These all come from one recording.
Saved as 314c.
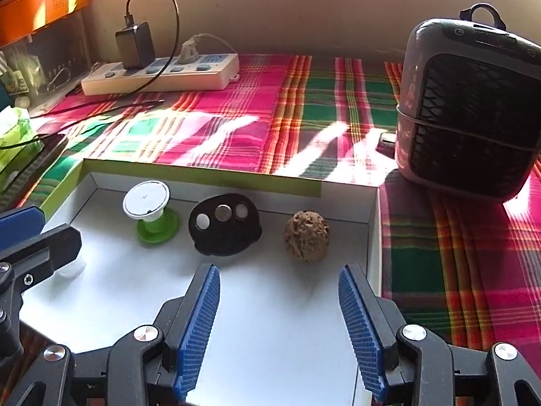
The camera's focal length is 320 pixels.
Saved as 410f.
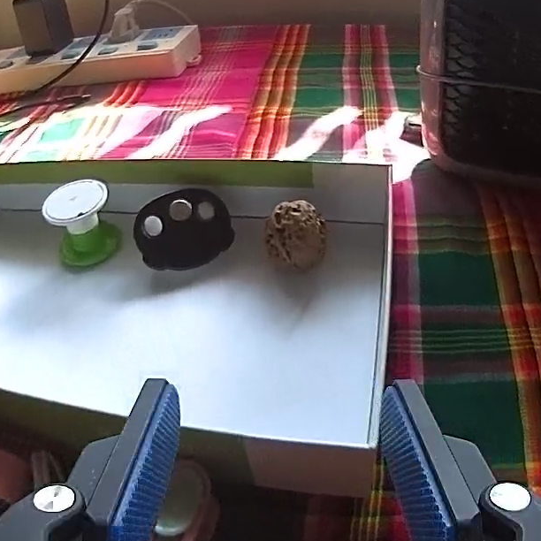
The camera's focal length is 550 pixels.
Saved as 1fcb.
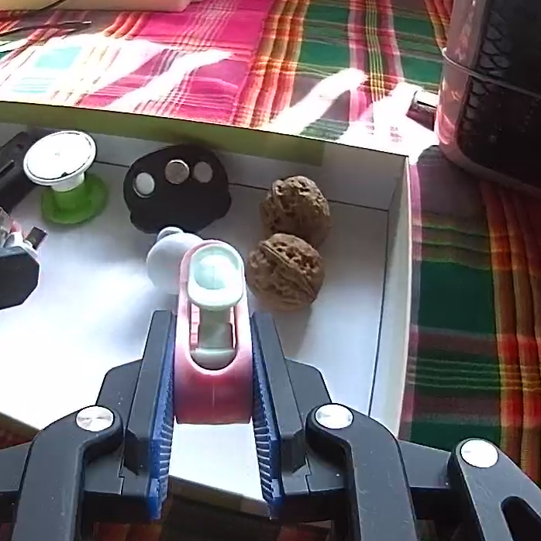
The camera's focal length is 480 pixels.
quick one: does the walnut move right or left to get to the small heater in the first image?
right
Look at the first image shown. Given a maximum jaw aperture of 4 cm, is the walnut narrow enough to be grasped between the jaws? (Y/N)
Y
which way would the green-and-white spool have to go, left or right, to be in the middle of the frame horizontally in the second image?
right
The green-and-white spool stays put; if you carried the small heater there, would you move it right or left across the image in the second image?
left
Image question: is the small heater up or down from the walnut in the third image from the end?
up
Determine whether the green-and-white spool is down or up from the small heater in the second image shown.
down
